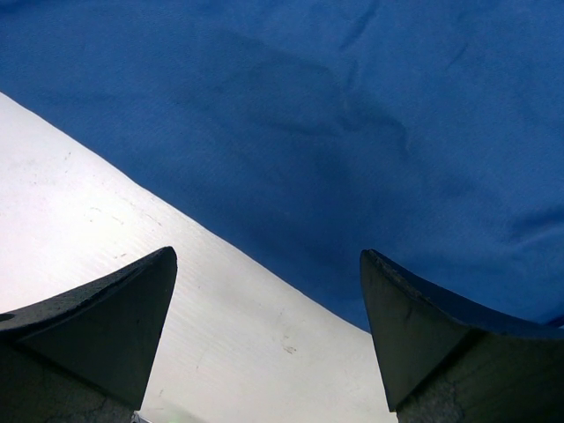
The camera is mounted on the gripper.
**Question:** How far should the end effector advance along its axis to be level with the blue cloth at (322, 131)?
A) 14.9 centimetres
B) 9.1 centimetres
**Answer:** B) 9.1 centimetres

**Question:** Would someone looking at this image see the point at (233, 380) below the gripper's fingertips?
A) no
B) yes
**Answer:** B) yes

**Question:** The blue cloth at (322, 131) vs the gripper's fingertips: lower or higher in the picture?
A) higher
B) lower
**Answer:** A) higher

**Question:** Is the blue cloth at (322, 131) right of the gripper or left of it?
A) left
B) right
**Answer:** B) right

